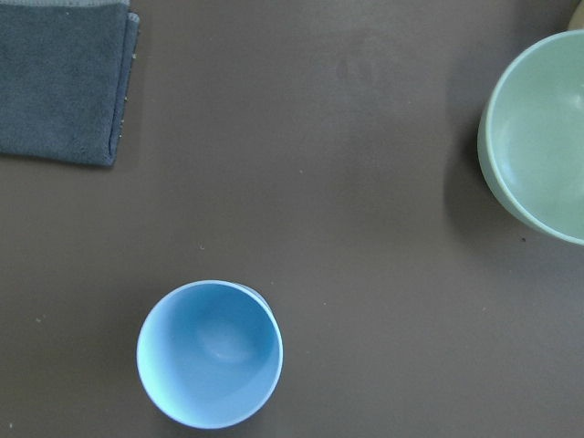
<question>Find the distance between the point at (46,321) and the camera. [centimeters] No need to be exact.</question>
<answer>31</answer>
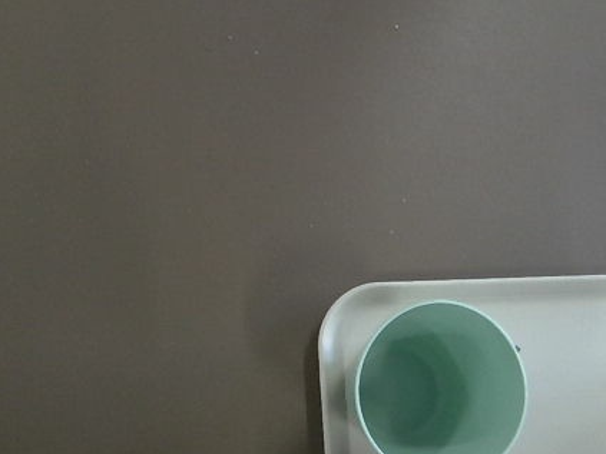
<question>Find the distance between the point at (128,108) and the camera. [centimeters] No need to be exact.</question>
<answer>38</answer>
